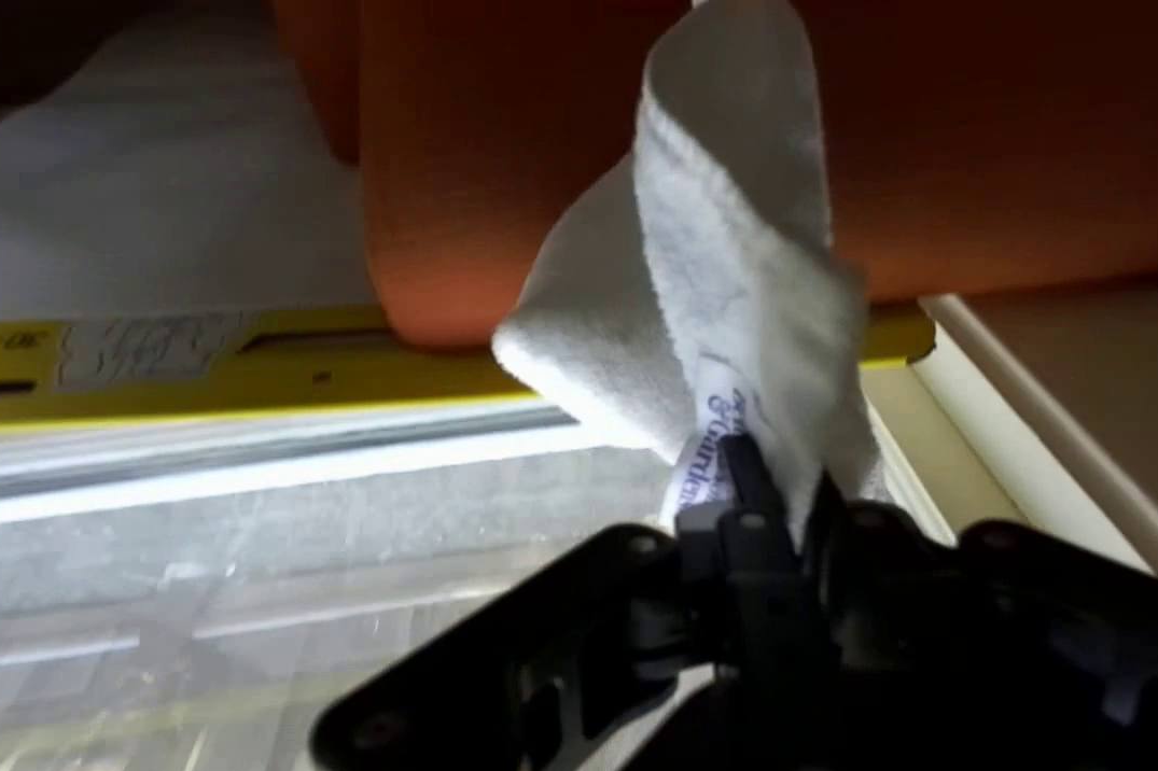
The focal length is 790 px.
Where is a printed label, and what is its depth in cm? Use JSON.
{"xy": [136, 348], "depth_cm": 39.0}
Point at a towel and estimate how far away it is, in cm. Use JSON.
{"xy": [735, 369], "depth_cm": 16.0}
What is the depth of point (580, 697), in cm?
11.0
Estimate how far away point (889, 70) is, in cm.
36.0
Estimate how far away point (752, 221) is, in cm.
14.8
